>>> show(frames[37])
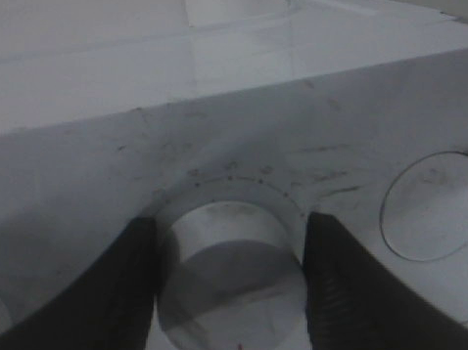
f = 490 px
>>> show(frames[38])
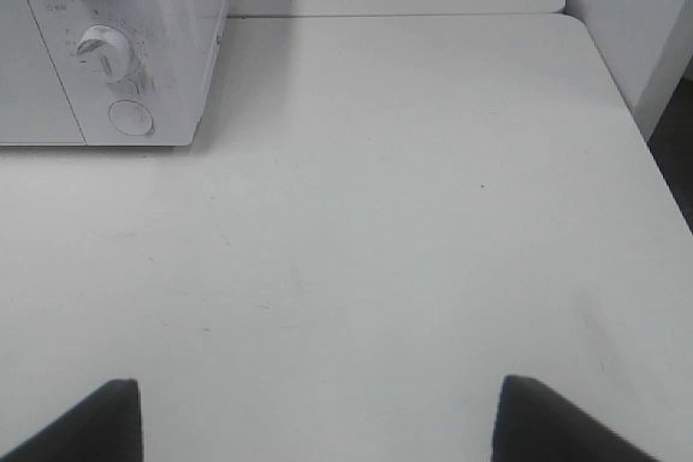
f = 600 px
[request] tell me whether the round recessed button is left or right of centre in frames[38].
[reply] left
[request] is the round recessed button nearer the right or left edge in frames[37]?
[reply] right
